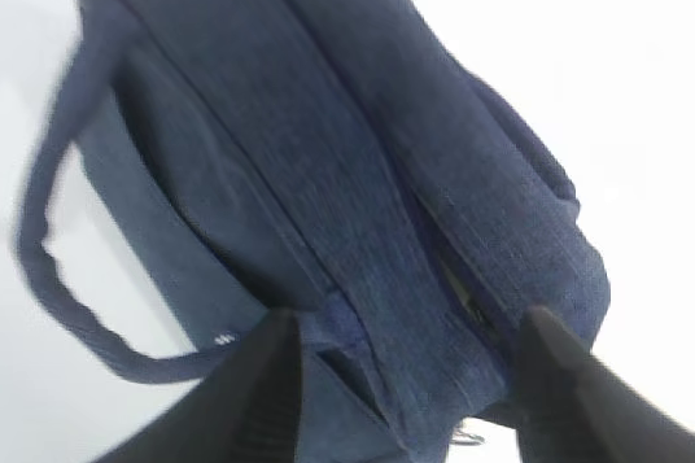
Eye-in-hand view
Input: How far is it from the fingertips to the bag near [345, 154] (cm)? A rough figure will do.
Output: Close to 10 cm.
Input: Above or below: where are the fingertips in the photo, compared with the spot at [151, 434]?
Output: In the photo, the fingertips are above the spot at [151, 434].
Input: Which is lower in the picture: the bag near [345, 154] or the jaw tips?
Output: In the picture, the jaw tips appear lower than the bag near [345, 154].
